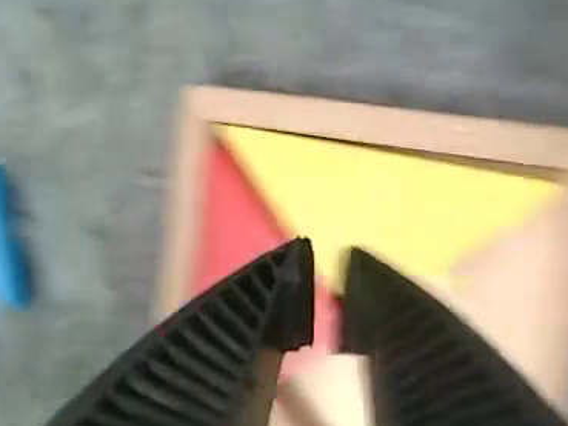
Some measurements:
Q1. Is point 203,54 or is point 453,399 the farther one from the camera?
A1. Point 203,54.

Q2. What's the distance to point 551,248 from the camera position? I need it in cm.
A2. Around 19.2 centimeters.

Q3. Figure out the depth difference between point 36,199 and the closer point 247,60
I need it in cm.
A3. Around 4.2 centimeters.

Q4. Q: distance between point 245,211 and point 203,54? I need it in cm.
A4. Around 5.2 centimeters.

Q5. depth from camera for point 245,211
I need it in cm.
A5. Around 21.7 centimeters.

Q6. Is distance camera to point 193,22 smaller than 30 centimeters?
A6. Yes.

